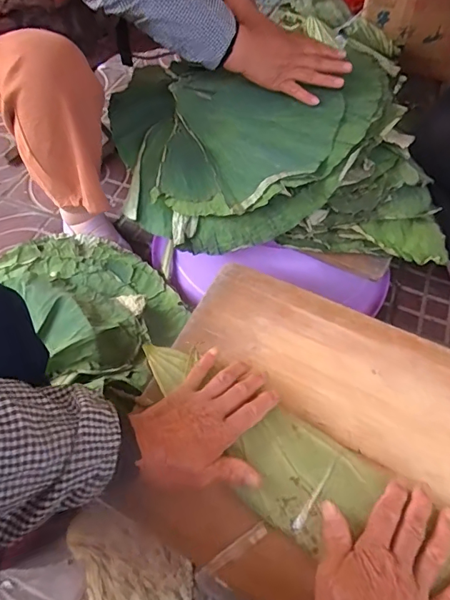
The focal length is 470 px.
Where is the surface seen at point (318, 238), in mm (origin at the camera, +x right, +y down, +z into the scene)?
(146, -99, 743)

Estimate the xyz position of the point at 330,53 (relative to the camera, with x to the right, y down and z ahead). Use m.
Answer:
(0.181, -0.424, 0.778)

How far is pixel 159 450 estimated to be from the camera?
17.73 inches

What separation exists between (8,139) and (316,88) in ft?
2.867

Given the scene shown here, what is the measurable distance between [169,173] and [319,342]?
1.187ft

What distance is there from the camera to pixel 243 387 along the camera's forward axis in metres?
0.518

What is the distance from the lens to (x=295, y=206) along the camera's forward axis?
697 mm

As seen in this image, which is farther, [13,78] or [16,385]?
[13,78]

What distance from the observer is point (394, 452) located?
537 millimetres

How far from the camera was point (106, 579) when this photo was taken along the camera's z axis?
691 mm

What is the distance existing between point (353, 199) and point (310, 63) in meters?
0.243

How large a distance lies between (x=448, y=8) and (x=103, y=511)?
4.780 ft

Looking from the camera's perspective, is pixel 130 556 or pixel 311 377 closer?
pixel 311 377

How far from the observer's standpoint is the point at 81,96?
0.686 meters

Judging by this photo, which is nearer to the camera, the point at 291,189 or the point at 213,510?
the point at 213,510

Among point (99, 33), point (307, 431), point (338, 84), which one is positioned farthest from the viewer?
point (99, 33)

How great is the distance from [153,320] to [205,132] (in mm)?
353

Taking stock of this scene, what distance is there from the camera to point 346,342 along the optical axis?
600 mm

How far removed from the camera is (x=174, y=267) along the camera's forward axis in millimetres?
892

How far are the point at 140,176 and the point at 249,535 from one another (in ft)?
1.802

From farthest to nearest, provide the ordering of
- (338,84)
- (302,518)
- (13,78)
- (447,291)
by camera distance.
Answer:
1. (447,291)
2. (338,84)
3. (13,78)
4. (302,518)

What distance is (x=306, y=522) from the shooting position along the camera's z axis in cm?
46.7

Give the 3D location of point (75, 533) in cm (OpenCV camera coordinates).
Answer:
(-21.9, 33.3, 71.6)
